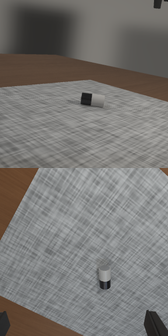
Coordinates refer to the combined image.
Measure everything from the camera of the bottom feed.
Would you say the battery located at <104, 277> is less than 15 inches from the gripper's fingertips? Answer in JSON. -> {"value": true}
